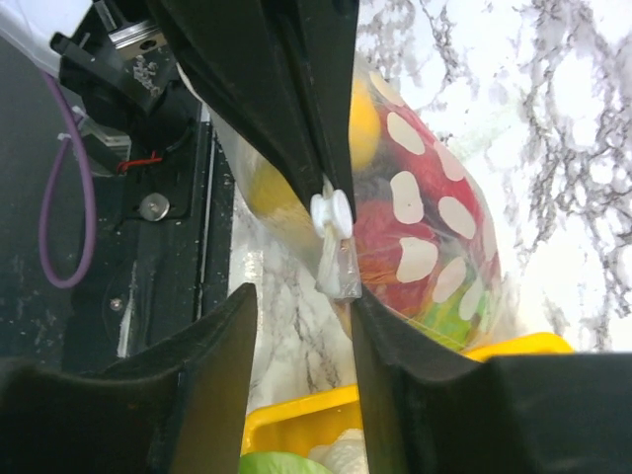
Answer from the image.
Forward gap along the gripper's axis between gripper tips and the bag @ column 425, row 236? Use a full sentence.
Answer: The axial distance from the jaws to the bag @ column 425, row 236 is 0.048 meters.
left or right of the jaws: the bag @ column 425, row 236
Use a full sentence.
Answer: In the photo, the bag @ column 425, row 236 is found to the right of the gripper.
